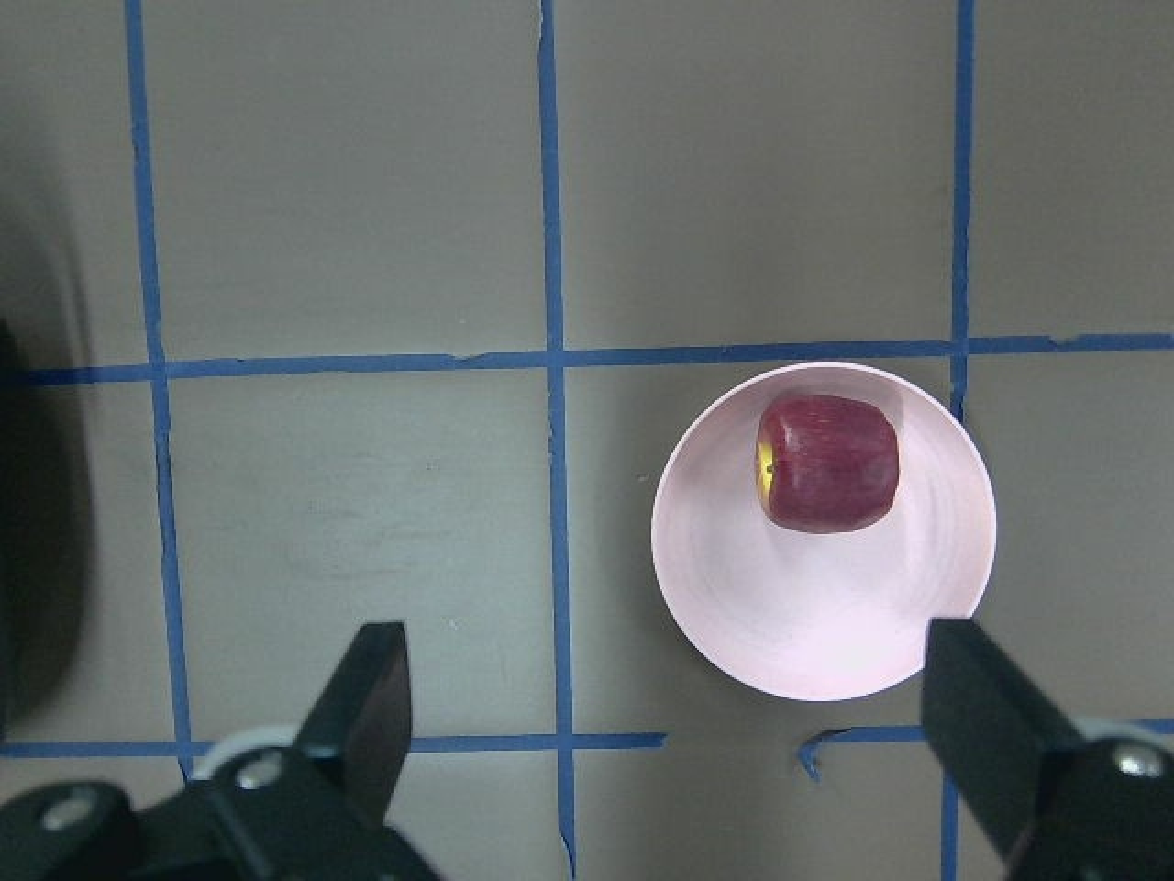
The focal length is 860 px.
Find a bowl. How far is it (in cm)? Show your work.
Location: (809, 615)
Edges: (704, 655), (938, 404)
Apparent size = sqrt((938 - 704)^2 + (655 - 404)^2) = 343 px
Actual size ≈ 19.5 cm
Distance from the camera = focal length * actual size / apparent size = 860 * 19.5 / 343 = 48.9 cm
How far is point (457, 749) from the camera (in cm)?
53.2
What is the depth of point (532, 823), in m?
0.536
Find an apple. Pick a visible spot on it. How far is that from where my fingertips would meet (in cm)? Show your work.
Where the fingertips would meet: at (663, 645), depth ≈ 15.9 cm
Apple: at (826, 450), depth ≈ 43.4 cm
Ahead = object depth - fingertip depth = 43.4 - 15.9 = 27.5 cm
Right of the fingertips ≈ 10.2 cm
Down from the fingertips ≈ -3.2 cm
Total distance = sqrt(ahead^2 + right^2 + down^2) = sqrt(27.5^2 + 10.2^2 + (-3.2)^2) = 29.5 cm
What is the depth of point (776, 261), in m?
0.502
